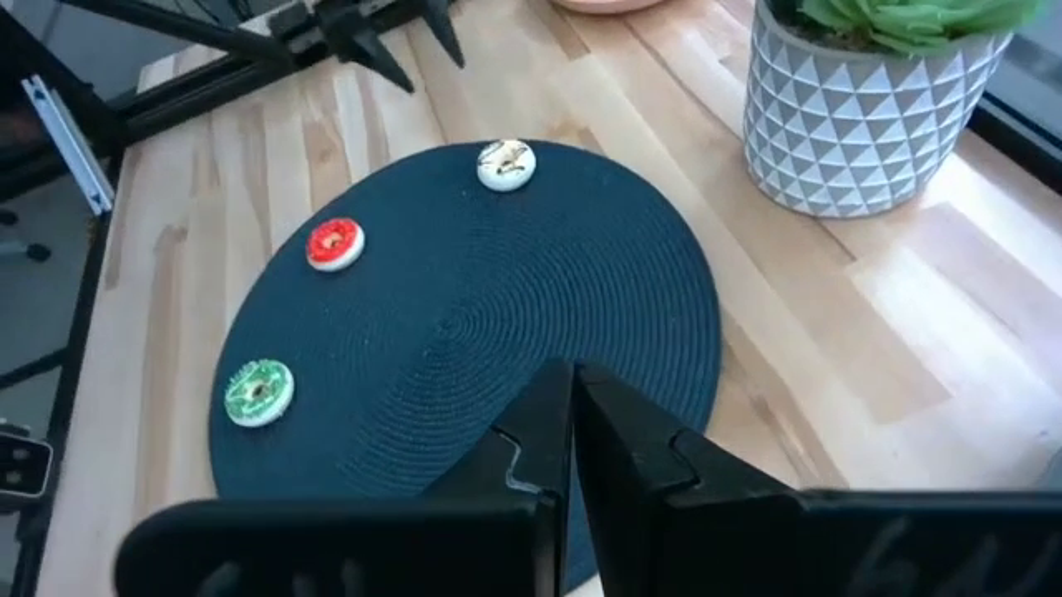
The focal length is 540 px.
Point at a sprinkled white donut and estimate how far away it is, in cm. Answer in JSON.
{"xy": [506, 163], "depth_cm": 44.3}
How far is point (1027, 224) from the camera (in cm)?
33.2
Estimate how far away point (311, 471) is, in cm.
35.7
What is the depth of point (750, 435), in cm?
30.6
